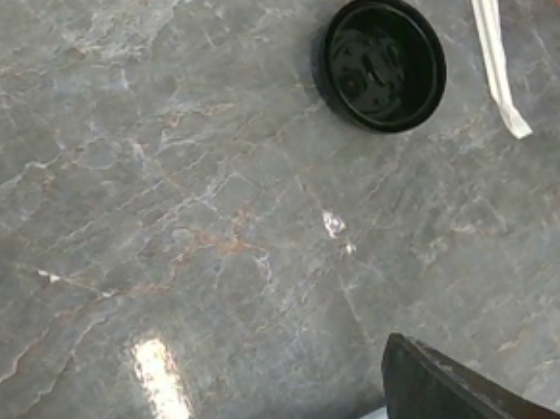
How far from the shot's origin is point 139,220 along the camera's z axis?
1.418 ft

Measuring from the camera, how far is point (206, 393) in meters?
0.433

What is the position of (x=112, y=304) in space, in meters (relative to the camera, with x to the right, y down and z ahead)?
(-0.095, 0.054, 0.416)

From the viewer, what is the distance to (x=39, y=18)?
42.5cm

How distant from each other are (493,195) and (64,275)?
1.015 feet

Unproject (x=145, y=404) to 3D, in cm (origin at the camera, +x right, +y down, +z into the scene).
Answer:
(-7.6, 11.0, 41.5)

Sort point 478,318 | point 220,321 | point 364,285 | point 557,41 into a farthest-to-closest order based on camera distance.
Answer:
point 557,41 > point 478,318 > point 364,285 > point 220,321

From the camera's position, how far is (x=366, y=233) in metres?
0.502

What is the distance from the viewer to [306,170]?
0.489 m

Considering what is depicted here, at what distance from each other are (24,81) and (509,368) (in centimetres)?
37.1

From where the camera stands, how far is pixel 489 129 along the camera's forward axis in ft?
1.852

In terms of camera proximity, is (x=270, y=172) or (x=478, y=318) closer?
(x=270, y=172)

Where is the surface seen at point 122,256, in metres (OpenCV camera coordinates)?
(-0.090, 0.027, 0.423)

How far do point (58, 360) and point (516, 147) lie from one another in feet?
1.184

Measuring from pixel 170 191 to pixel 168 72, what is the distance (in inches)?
2.88

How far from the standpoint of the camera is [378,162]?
516 mm

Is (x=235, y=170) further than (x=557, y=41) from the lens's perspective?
No

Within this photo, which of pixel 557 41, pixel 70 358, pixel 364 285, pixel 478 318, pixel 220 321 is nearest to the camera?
pixel 70 358

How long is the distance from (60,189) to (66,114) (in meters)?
0.044

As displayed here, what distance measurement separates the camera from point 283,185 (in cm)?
48.0

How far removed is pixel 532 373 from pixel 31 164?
368 mm

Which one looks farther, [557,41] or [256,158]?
[557,41]

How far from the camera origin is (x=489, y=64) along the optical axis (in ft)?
1.878
